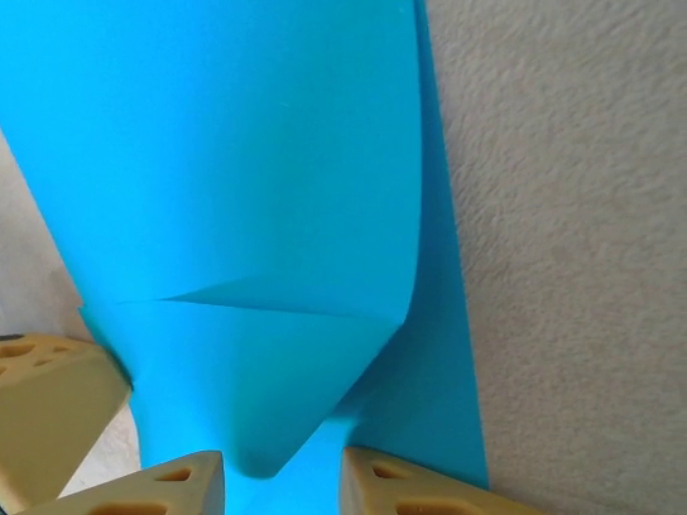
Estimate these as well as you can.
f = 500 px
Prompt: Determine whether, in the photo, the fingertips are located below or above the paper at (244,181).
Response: below

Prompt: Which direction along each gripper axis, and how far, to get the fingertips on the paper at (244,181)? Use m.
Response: 0.006 meters left, then 0.053 meters up, then 0.008 meters forward

